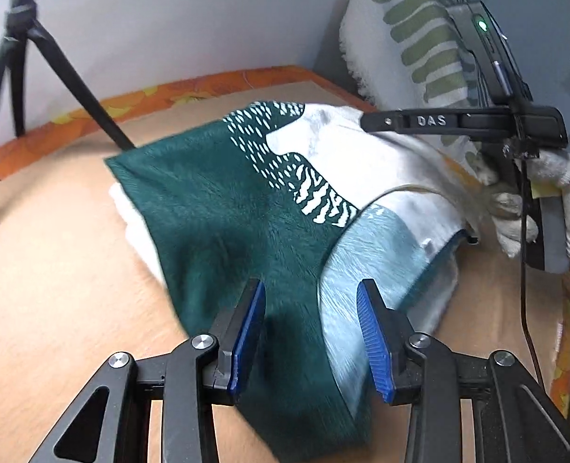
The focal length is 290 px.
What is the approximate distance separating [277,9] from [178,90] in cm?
22.1

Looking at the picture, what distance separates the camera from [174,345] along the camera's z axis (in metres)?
0.14

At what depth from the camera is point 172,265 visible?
0.15 m

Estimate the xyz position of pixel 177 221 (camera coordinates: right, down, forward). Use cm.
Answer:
(-6.2, -0.5, 15.9)

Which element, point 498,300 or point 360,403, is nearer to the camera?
point 360,403

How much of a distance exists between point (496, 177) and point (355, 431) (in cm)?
21.5

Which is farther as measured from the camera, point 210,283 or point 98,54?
point 98,54

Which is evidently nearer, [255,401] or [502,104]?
[255,401]

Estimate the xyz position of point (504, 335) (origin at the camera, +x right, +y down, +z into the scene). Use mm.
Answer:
(174, 89, 173)

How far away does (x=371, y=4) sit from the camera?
401 mm

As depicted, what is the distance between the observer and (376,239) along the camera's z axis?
166 millimetres

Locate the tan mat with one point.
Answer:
(59,323)

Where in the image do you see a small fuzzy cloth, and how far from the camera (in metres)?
[232,220], 0.170 metres

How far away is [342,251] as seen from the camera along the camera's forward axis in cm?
16.3

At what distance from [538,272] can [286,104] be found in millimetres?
337

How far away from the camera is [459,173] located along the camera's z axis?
0.38 meters

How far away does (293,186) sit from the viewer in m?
0.20

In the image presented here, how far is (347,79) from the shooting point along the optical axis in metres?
0.52

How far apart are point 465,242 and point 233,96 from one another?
34.2 centimetres
